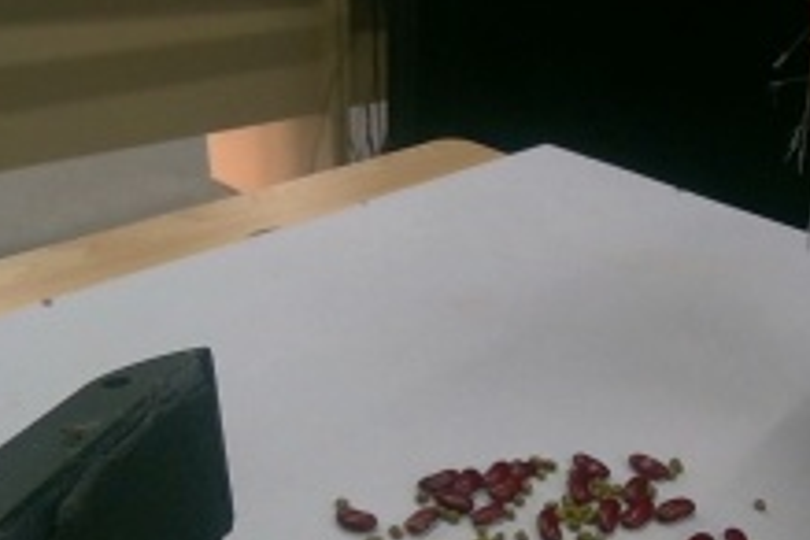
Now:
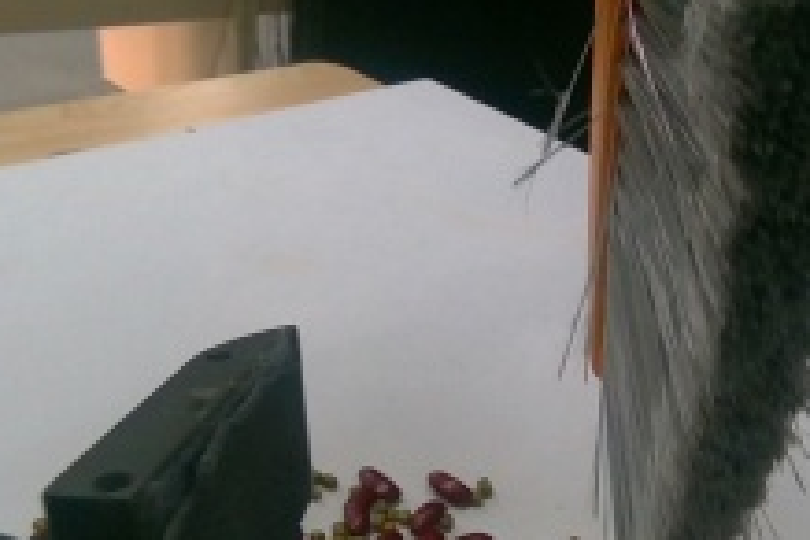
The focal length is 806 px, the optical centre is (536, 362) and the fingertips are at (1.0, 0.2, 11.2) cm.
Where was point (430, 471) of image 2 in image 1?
[630, 454]
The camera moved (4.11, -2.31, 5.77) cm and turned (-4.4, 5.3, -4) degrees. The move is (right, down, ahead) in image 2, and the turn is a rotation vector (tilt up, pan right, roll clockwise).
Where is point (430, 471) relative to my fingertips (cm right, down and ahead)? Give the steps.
Match in image 1: (630, 454)
Lens distortion: small
Without the rotation = (630, 454) rotated by (4.4, -5.3, 4) degrees = (550, 395)
Disparity in x = 550 - 430 = 120 px
Pixels from centre = 550 - 536 = 14 px
Depth = (focal length * move right - pixels from centre * move ahead) / disparity = (806 * 4.11 - 14 * 5.77) / 120 = (3312.66 - 80.78) / 120 = 3231.88 / 120 = 26.9 cm
Right of the camera = (x - centre x) * depth / focal length = (430 - 536) * 26.9 / 806 = -3.5 cm
Down from the camera = (y - centre y) * depth / focal length = (471 - 362) * 26.9 / 806 = 3.6 cm
Offset = (right, down, depth) - fingertips = (-3.5, 3.6, 26.9) - (1.0, 0.2, 11.2) = (-4.5, 3.4, 15.7) cm
If I closed now, would that point be between the fingertips? no
